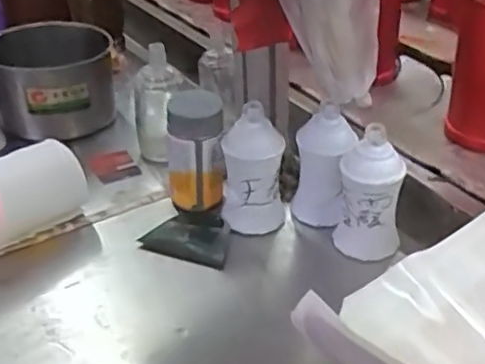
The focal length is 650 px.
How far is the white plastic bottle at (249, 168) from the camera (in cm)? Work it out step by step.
Opposite edges: (253, 100), (252, 235)
Actual size ≈ 12.3 cm
Apparent size = √((253 − 252)² + (235 − 100)²) = 135 px
Distance = focal length × actual size / apparent size = 650 × 12.3 / 135 = 59.2 cm
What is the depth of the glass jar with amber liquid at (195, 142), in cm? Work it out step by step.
Opposite edges: (193, 88), (197, 212)
Actual size ≈ 11.9 cm
Apparent size = √((197 − 193)² + (212 − 88)²) = 124 px
Distance = focal length × actual size / apparent size = 650 × 11.9 / 124 = 62.4 cm
